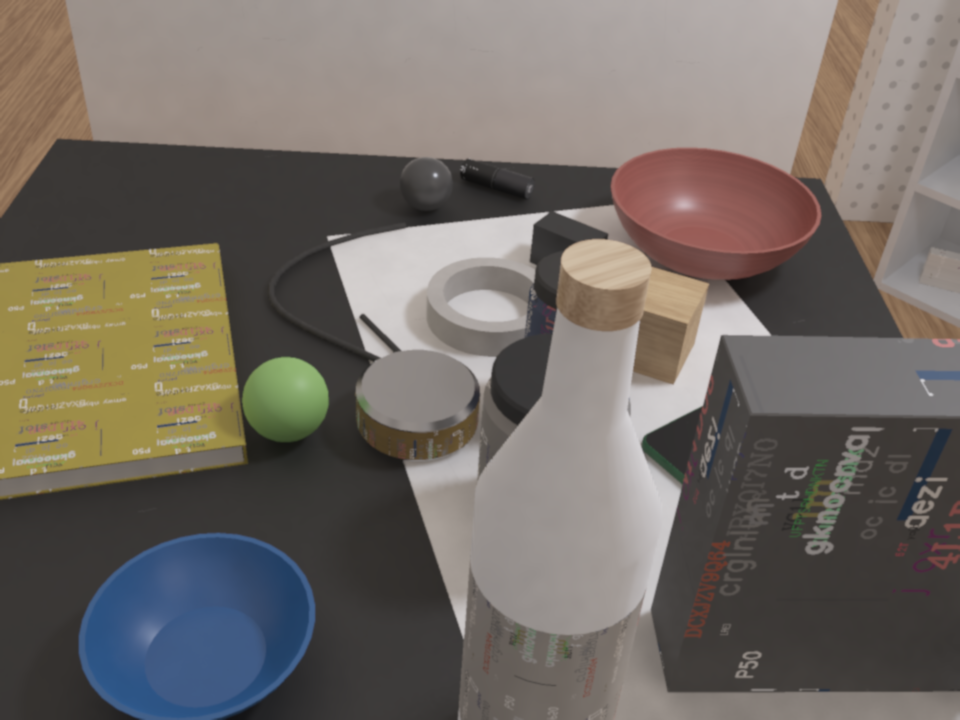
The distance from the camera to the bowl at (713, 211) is 948 millimetres.
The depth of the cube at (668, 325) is 738 millimetres.
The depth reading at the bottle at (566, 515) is 377 millimetres.
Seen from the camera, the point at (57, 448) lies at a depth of 655 millimetres.
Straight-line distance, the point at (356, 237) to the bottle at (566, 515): 562 millimetres.
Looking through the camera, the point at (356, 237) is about 895 millimetres away.
